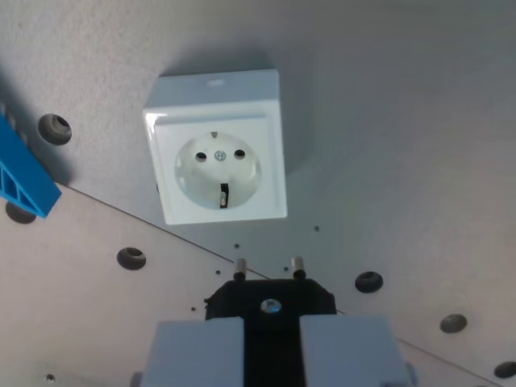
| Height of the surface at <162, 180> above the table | 1.8 inches |
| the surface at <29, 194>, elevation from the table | 1.2 inches |
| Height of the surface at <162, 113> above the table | 1.8 inches |
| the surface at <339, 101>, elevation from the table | 0.0 inches |
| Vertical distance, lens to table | 9.9 inches |
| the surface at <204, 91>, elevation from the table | 1.1 inches |
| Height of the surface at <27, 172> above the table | 0.8 inches |
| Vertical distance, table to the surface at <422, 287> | 0.0 inches |
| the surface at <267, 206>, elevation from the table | 2.0 inches |
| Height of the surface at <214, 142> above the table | 1.3 inches |
